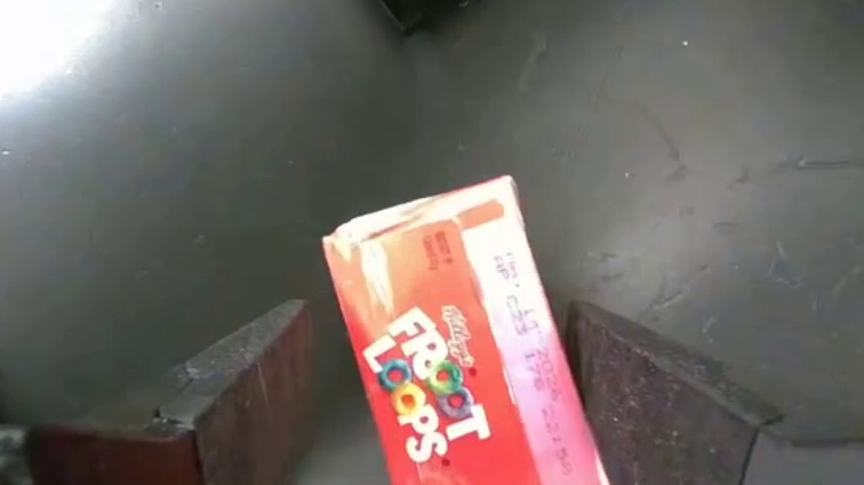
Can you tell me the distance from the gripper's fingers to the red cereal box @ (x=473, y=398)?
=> 17mm
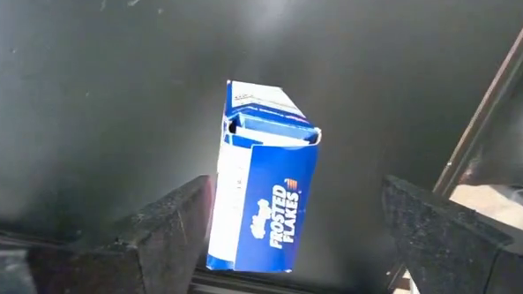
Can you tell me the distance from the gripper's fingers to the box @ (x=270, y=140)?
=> 21mm
